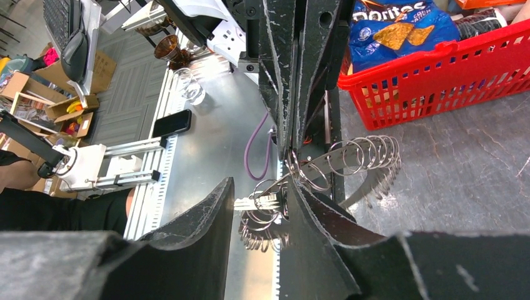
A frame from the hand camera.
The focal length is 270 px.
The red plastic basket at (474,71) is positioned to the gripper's right.
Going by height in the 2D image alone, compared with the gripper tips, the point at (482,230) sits lower.
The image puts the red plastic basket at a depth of 41.6cm.
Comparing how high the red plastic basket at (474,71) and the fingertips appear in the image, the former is higher.
